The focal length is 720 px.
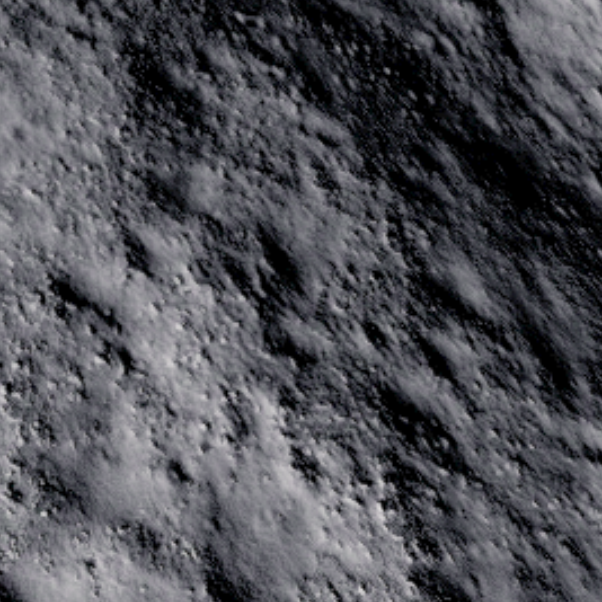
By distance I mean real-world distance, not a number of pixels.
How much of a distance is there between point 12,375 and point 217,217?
11.5ft

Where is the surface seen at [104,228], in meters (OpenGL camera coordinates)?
(-2.44, 0.91, -8.68)

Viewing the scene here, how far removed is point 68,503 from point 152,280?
2812mm

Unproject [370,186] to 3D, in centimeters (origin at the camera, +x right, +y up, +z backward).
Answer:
(104, 182, -1119)

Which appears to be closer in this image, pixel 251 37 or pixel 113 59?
pixel 113 59

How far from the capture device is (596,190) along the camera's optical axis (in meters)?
14.2

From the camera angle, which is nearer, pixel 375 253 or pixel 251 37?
pixel 375 253

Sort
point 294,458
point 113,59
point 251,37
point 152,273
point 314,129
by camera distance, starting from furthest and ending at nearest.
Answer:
point 251,37
point 314,129
point 113,59
point 152,273
point 294,458

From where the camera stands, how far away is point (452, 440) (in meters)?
9.01

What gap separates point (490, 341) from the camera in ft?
33.9

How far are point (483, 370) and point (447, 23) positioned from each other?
918 cm

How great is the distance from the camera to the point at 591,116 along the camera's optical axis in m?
16.1

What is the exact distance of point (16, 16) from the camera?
32.4ft

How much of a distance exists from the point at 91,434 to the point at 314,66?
7924 millimetres

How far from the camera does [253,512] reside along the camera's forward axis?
7.48 meters

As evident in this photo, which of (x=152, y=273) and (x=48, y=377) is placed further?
(x=152, y=273)

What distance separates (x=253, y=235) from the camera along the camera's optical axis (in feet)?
31.6

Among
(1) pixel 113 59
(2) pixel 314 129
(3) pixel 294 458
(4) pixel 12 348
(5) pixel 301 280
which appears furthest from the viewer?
(2) pixel 314 129

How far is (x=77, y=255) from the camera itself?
8.30 metres

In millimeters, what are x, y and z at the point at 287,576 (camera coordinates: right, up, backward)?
(-168, -2637, -7265)

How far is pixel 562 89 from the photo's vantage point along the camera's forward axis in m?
16.3

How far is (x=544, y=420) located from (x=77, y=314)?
241 inches

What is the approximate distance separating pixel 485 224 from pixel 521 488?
4.57m
